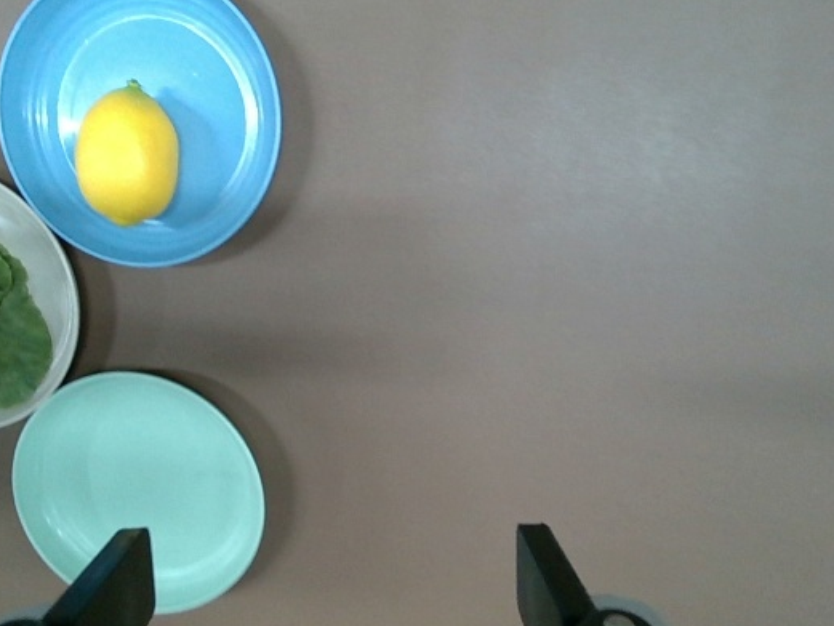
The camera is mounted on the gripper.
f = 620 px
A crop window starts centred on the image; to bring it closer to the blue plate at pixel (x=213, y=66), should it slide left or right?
left
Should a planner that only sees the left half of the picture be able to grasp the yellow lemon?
yes
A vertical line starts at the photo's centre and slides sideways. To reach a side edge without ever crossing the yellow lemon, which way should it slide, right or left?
right
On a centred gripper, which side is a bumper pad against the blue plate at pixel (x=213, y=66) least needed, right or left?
right
